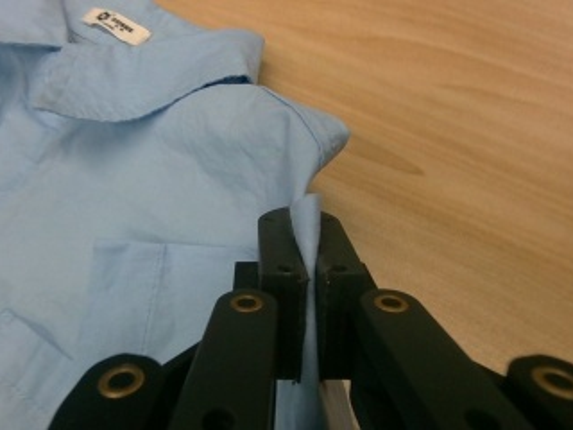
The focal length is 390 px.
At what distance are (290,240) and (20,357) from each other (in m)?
0.089

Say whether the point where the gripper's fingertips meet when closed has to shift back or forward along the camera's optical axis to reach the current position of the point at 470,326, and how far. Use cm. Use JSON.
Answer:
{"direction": "forward", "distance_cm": 2.2}

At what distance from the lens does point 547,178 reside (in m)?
0.158

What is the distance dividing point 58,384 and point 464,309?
130mm

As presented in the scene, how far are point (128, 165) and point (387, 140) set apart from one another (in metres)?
0.104

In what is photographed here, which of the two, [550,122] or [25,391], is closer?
[25,391]

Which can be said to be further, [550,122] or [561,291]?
[550,122]

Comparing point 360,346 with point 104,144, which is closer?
point 360,346

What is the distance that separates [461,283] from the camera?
14.0 cm

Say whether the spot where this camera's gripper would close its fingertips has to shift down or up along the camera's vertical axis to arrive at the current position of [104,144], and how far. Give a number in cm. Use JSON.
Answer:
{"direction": "up", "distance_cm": 3.6}

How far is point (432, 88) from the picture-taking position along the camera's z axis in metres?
0.175

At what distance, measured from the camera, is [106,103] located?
148 millimetres

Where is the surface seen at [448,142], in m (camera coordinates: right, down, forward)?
(0.066, -0.030, 0.164)

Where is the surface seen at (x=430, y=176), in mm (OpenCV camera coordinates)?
(56, -15, 157)

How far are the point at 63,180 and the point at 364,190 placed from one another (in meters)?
0.117

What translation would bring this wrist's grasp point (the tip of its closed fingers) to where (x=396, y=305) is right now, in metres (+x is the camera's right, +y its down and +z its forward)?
(0.019, 0.008, -0.040)

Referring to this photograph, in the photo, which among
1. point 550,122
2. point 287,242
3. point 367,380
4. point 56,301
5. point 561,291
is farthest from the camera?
point 550,122

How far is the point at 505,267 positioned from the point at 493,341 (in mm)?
27

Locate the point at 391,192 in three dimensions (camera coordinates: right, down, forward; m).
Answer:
(0.040, -0.009, 0.154)

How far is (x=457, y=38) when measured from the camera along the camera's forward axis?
18.7 cm

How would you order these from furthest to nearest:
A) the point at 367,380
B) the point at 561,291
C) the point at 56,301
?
the point at 561,291 > the point at 56,301 > the point at 367,380

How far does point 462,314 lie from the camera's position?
136 millimetres

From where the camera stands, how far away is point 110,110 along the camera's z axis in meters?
0.146

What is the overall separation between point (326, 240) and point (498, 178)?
101 mm

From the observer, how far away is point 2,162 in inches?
5.96

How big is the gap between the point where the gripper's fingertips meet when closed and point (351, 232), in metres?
0.042

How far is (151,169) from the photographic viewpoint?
0.455ft
